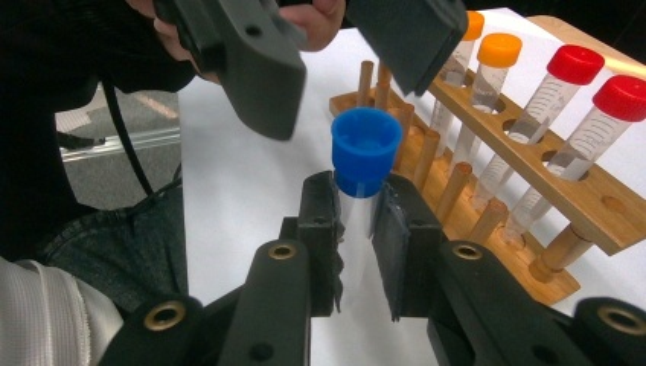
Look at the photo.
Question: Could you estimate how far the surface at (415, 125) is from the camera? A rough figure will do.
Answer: 31 cm

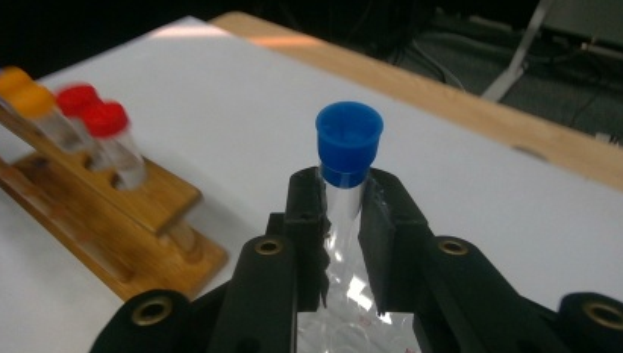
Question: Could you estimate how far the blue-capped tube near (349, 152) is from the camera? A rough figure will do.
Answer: 7 cm

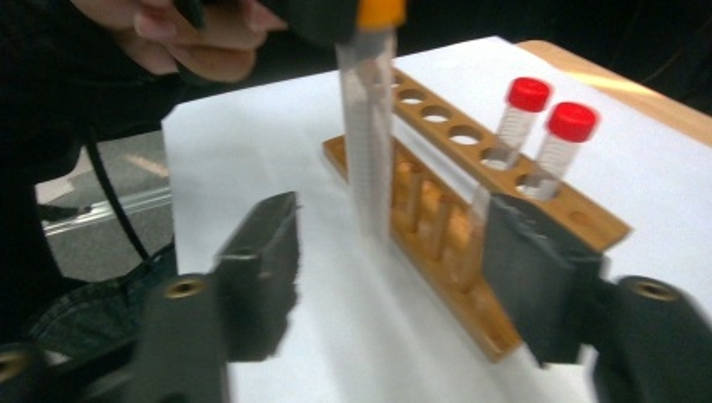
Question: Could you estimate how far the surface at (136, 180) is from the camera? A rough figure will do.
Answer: 134 cm

